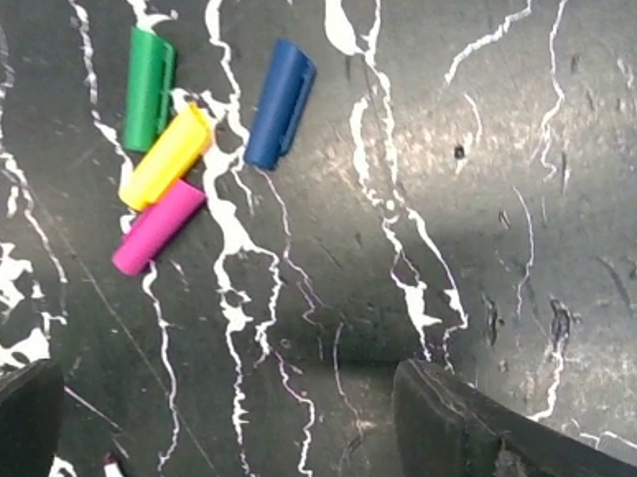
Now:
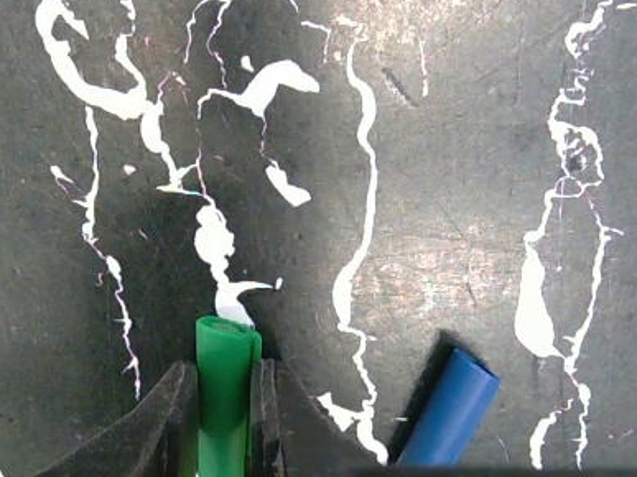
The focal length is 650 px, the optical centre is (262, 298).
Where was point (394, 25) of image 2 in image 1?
out of view
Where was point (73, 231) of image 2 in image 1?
out of view
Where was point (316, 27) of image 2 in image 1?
out of view
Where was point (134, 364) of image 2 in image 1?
[91, 78]
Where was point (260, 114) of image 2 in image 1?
out of view
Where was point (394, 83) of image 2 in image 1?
out of view
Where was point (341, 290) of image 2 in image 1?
[211, 15]
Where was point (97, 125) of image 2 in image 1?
out of view
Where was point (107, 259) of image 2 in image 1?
[78, 8]
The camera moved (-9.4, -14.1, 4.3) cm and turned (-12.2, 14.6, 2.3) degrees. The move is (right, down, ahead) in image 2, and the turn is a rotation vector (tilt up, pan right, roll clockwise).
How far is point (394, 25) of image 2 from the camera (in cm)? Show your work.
Match in image 1: out of view, so can't triangulate
Depth ≈ 12.7 cm
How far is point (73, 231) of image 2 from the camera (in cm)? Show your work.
Match in image 1: out of view, so can't triangulate
Depth ≈ 14.0 cm
